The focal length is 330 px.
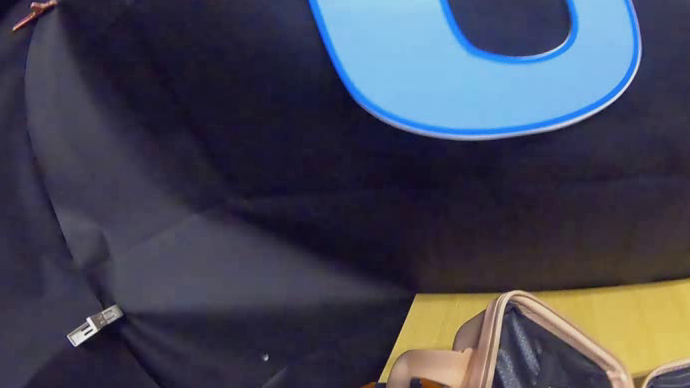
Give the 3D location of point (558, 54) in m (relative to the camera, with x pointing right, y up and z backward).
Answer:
(0.170, 0.143, -0.202)

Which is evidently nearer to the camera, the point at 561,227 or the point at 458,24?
the point at 458,24

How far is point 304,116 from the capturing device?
32.2 centimetres

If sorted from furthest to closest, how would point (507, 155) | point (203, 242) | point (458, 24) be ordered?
point (203, 242)
point (507, 155)
point (458, 24)

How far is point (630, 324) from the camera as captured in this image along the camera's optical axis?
29.2cm

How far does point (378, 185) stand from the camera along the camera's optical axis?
0.351 meters

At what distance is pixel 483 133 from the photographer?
269 millimetres

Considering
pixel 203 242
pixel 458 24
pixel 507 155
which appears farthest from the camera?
pixel 203 242

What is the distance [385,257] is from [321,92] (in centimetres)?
26.6

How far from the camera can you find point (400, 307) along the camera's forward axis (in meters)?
0.517

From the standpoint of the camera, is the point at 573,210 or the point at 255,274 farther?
the point at 255,274

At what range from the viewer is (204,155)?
399mm

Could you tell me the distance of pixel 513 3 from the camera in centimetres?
19.3

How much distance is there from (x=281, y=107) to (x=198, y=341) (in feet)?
1.384

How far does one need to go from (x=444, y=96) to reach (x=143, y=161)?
1.374 ft

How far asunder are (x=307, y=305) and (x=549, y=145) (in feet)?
1.416

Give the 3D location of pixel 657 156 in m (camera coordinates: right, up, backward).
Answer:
(0.312, 0.060, -0.209)

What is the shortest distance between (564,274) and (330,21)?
1.500ft

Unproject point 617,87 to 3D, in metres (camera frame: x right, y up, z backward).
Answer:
(0.232, 0.121, -0.194)

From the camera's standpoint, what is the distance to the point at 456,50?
0.235 m

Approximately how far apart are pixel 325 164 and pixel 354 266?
199 millimetres

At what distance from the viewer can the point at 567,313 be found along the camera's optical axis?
36.6 cm

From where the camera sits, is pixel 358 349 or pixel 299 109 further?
pixel 358 349
